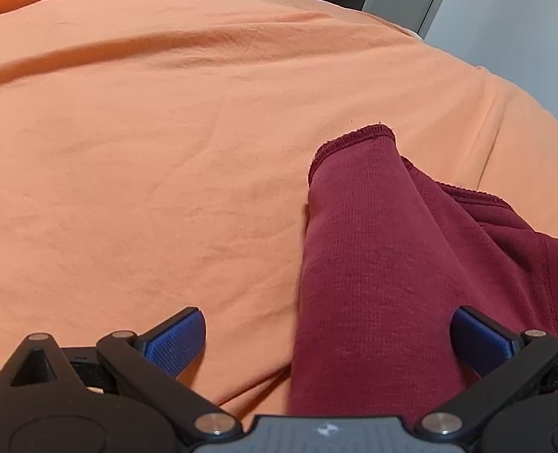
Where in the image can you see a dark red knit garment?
[377,262]

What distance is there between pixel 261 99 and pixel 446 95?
0.979 ft

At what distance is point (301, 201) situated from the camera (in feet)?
0.81

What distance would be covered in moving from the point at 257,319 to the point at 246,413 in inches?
1.76

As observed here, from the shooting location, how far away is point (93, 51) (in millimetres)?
319

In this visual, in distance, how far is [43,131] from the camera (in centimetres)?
23.6

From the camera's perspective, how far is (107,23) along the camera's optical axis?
381mm

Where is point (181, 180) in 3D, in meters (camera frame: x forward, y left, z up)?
(0.232, 0.060, 0.027)

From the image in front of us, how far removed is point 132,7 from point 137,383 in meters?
0.51

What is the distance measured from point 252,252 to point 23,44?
0.34 m

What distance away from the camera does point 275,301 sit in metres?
0.19

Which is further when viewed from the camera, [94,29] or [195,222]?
[94,29]

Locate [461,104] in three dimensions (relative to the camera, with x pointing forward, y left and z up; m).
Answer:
(0.486, -0.252, 0.171)

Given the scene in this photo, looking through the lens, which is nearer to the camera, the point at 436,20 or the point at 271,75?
the point at 271,75

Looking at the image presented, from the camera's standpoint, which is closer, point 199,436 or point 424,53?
point 199,436

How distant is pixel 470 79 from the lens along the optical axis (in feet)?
1.91

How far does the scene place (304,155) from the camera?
290mm

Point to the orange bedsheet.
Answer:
(116, 149)

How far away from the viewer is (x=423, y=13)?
241.3cm
